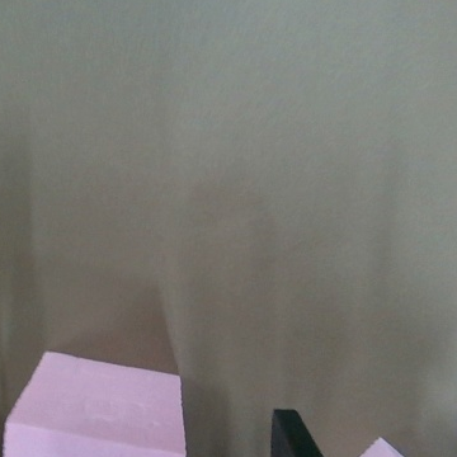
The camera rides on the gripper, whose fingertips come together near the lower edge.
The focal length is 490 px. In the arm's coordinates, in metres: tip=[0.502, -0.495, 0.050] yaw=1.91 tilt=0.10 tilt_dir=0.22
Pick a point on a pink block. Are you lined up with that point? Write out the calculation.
Pink block: pixel (95, 429)
Where the gripper would land: (126, 437)
Offset right in the image: about -0.010 m
Offset up in the image: about 0.006 m
Image right, in the arm's axes = (cos(yaw), sin(yaw)) = (cos(1.91), sin(1.91)) = (-0.333, 0.943)
Image up, in the arm's axes = (-sin(yaw), cos(yaw)) = (-0.943, -0.333)
Move = offset right * image right + offset up * image up = -0.010 * (-0.333, 0.943) + 0.006 * (-0.943, -0.333) = (-0.002, -0.011) m
Goal = tip + move = (0.502, -0.495) + (-0.002, -0.011) = (0.500, -0.506) m
Distance to move = sqrt((-0.002)^2 + (-0.011)^2) = 0.011 m
Lined up (within 0.02 m)? 0.011 < 0.02, so yes
